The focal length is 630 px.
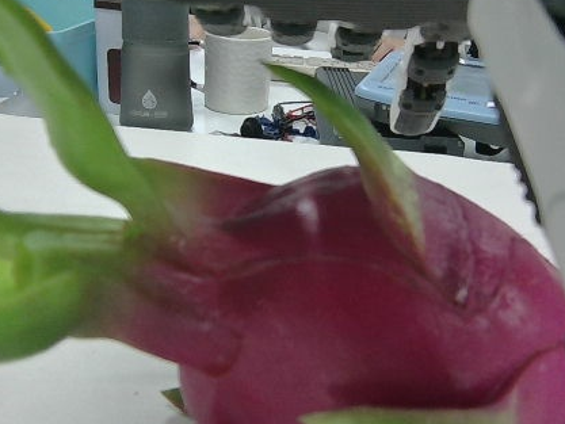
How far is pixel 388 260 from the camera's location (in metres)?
0.140

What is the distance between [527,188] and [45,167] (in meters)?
0.377

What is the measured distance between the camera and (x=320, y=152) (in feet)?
1.503

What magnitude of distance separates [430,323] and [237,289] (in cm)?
4.2

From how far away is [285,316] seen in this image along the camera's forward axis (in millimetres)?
136

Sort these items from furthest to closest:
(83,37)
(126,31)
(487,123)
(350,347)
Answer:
(83,37), (126,31), (487,123), (350,347)

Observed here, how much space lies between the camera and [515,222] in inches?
14.97

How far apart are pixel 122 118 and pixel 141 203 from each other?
587 mm

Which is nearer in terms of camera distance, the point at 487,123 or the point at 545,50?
the point at 545,50

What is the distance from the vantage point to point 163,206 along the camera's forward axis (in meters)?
0.133

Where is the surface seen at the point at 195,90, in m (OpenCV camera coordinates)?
(-0.117, -0.165, 0.841)

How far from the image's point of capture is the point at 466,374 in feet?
0.446

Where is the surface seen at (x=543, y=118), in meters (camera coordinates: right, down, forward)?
(0.031, -0.011, 0.073)

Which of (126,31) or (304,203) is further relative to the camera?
(126,31)

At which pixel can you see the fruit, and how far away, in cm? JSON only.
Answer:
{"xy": [363, 324], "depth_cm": 13.5}

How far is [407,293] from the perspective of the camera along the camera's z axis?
5.43 inches

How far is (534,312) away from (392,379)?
39 millimetres

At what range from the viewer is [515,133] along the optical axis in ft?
0.256
